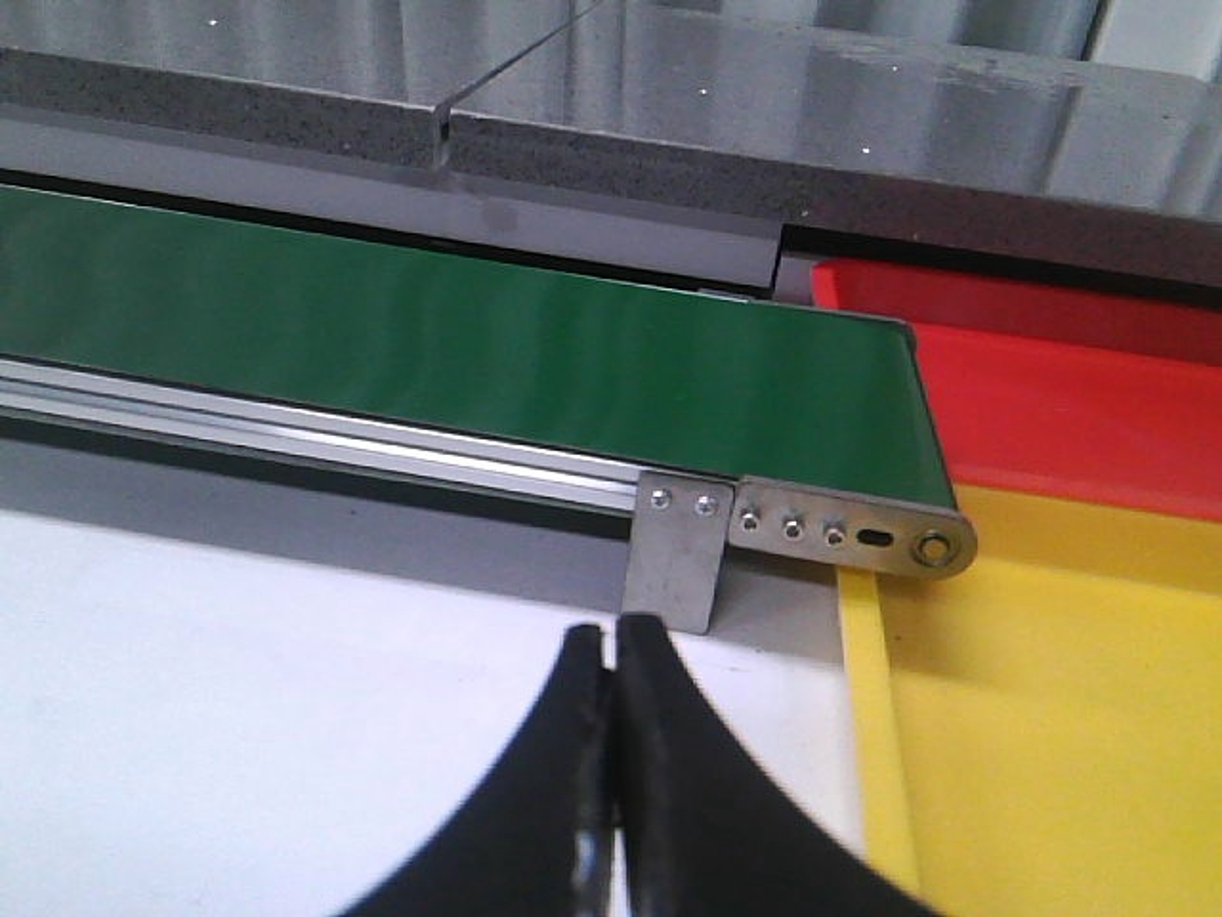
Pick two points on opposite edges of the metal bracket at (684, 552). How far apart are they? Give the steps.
Physical size ≈ 3.2 cm
Edge pixels: (630, 542), (720, 560)
Size in pixels = √((720 − 630)² + (560 − 542)²) = 92 px
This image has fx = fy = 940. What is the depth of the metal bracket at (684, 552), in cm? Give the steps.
Distance = focal length × physical size / size in pixels = 940 × 3.2 / 92 = 32.7 cm
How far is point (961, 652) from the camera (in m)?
0.353
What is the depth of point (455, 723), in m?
0.309
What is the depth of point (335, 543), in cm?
37.7
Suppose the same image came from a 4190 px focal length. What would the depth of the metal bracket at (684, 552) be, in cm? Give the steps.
Distance = focal length × physical size / size in pixels = 4190 × 3.2 / 92 = 145.7 cm
